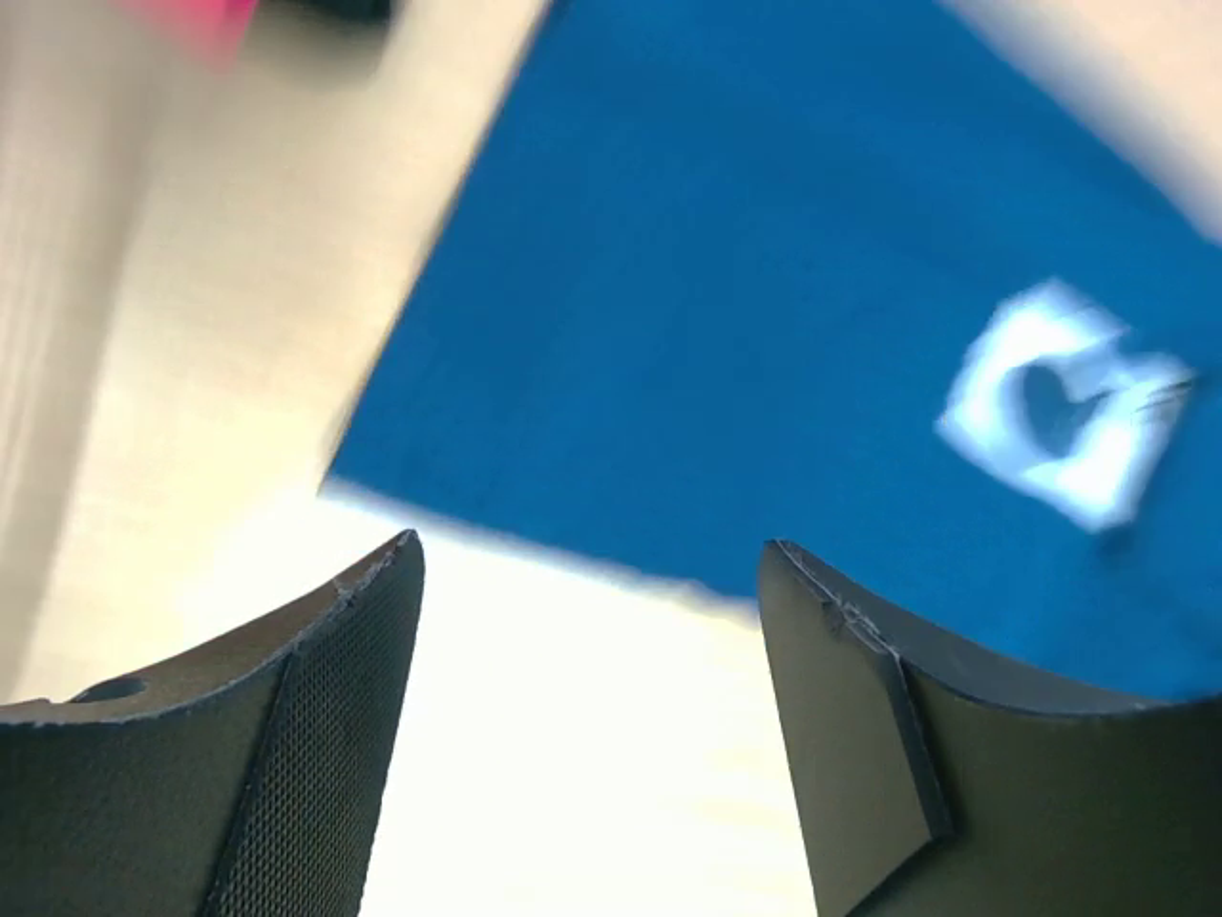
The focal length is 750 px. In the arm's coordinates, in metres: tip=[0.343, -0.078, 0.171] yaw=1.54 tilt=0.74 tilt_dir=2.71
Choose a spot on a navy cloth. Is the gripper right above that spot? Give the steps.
Navy cloth: at (736, 237)
Spot straight below the gripper: (468, 431)
Gap right in the picture: about 0.112 m
Gap up in the picture: about 0.075 m
Picture right, in the arm's axes = (cos(yaw), sin(yaw)) = (cos(1.54), sin(1.54)) = (0.031, 1.000)
Picture up, in the arm's axes = (-sin(yaw), cos(yaw)) = (-1.000, 0.031)
Move = gap right * picture right + gap up * picture up = 0.112 * (0.031, 1.000) + 0.075 * (-1.000, 0.031) = (-0.072, 0.114) m
New position = tip + move = (0.343, -0.078) + (-0.072, 0.114) = (0.271, 0.036) m
Distance to move = sqrt((-0.072)^2 + 0.114^2) = 0.135 m
Lined up (within 0.02 m)? 0.135 >= 0.02, so no
